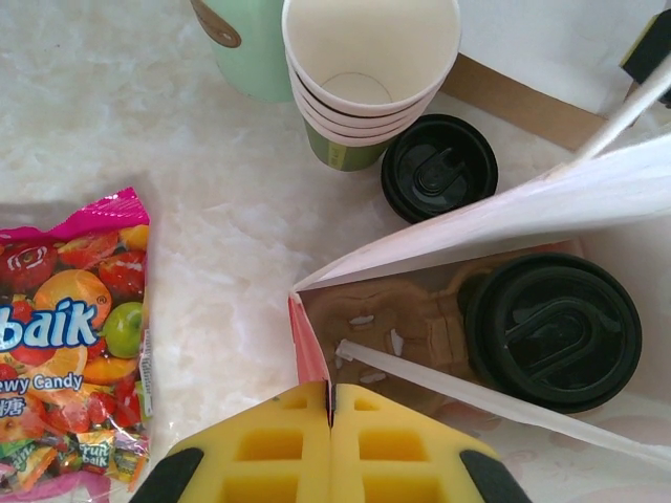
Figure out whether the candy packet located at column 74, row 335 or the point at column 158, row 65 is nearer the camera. The candy packet located at column 74, row 335
